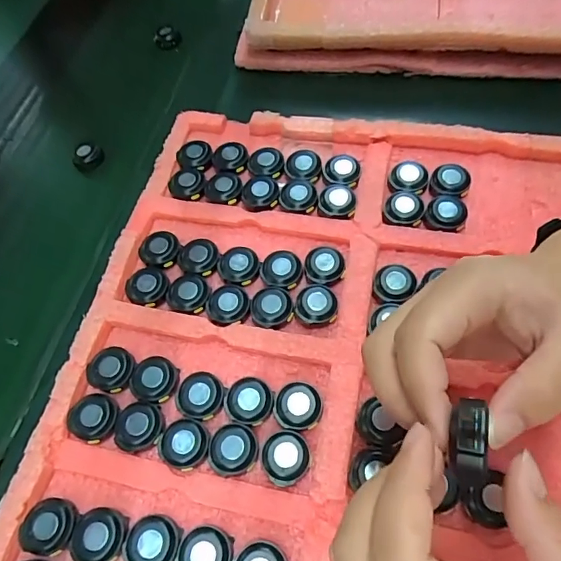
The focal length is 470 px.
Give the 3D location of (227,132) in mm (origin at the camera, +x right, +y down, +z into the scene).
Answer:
(-47, -132, 415)

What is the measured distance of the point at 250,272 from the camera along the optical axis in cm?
33.8

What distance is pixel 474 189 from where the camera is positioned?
36.3 cm

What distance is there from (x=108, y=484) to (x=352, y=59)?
1.348 ft

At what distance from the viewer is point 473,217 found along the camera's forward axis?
0.350 m

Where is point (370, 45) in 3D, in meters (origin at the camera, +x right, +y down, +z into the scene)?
(0.083, -0.217, 0.430)

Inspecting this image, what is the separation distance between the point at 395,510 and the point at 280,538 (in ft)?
0.502

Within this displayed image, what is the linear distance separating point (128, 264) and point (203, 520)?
7.17 inches

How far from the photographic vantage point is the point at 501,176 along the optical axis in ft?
1.214

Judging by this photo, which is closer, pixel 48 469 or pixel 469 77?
pixel 48 469

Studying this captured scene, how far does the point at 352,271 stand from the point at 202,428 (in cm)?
14.7

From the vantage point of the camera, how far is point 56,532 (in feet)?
0.870

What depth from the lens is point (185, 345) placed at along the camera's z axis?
0.326 metres

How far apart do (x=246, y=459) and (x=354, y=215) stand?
0.632 feet

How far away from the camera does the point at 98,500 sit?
0.282m

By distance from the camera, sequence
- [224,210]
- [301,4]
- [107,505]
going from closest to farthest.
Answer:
[107,505] < [224,210] < [301,4]

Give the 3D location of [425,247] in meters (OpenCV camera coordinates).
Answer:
(0.106, -0.024, 0.340)

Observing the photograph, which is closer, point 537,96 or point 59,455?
point 59,455

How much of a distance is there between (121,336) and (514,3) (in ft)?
1.490

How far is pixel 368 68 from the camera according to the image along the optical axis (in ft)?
1.484

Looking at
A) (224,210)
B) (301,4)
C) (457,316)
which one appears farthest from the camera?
(301,4)

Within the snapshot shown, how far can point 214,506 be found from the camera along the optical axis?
0.896 feet
